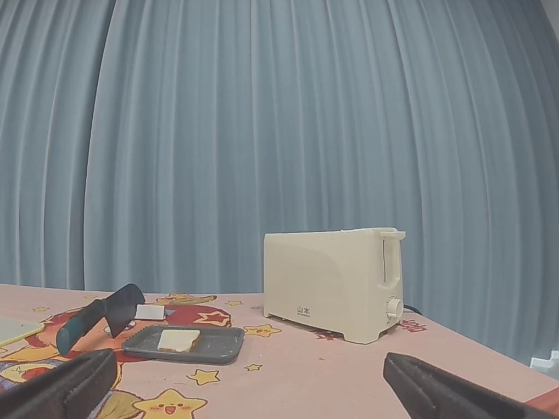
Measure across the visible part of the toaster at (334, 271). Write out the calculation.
True size ≈ 14.9 cm
Endpoints: (334, 231), (334, 332)
Size in the image = 332 - 231 = 101 px
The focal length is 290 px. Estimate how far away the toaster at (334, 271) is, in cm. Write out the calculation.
Distance from the camera = focal length × true size / size in the image = 290 × 14.9 / 101 = 42.8 cm
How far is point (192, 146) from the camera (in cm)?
128.8
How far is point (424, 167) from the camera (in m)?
1.26
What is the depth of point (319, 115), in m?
1.29
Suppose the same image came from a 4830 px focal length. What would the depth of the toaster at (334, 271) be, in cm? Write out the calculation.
Distance from the camera = focal length × true size / size in the image = 4830 × 14.9 / 101 = 712.5 cm
